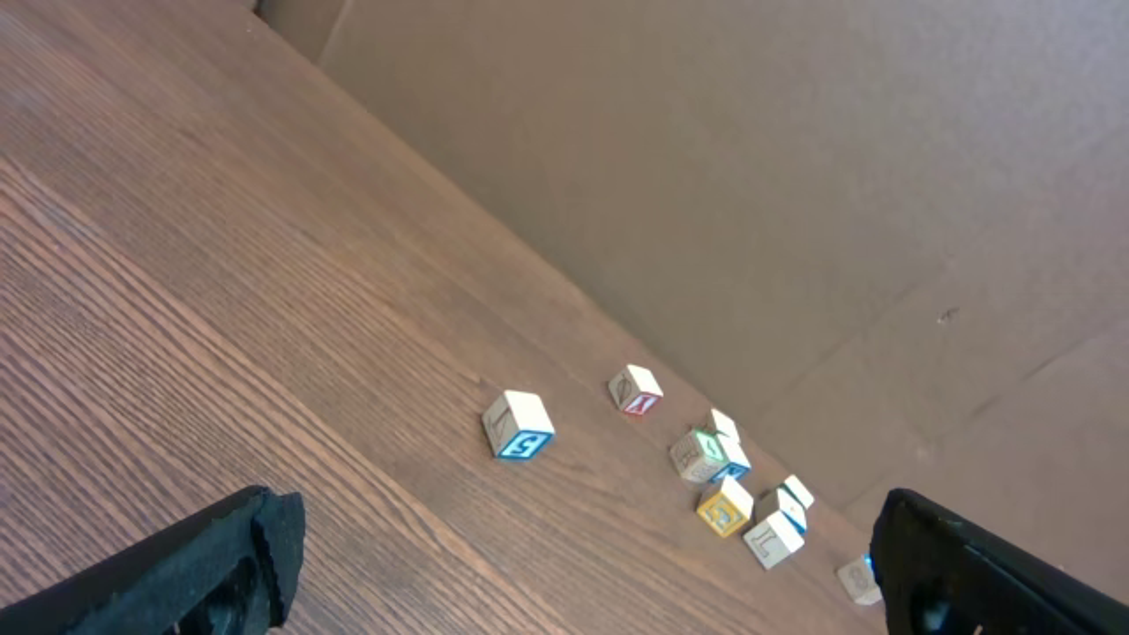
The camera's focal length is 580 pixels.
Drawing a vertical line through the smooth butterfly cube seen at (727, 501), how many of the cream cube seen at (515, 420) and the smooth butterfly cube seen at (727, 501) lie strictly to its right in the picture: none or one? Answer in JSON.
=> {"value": "none"}
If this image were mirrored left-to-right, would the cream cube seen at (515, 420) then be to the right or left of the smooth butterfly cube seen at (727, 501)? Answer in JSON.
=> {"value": "right"}
